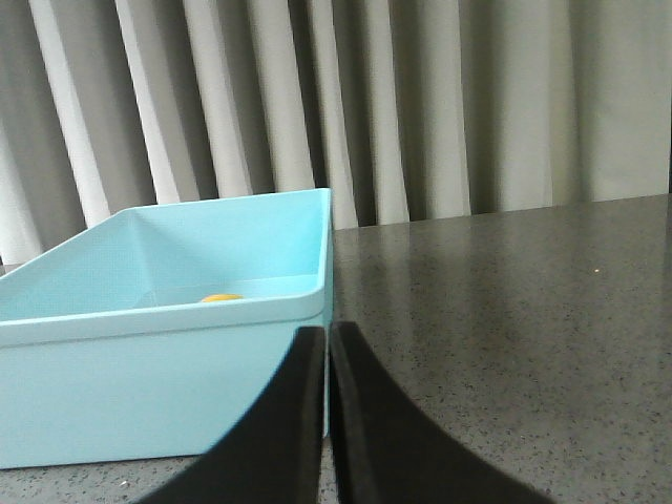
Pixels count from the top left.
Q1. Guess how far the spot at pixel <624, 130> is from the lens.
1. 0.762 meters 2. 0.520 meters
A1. 1

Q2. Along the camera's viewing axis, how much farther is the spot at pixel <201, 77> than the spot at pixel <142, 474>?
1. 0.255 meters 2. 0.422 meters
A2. 2

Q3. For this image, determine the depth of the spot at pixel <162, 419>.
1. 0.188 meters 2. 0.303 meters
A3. 2

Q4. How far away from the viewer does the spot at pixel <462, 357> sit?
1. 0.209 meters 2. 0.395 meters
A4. 2

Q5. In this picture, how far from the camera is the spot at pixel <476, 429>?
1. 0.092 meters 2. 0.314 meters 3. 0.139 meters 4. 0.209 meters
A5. 2

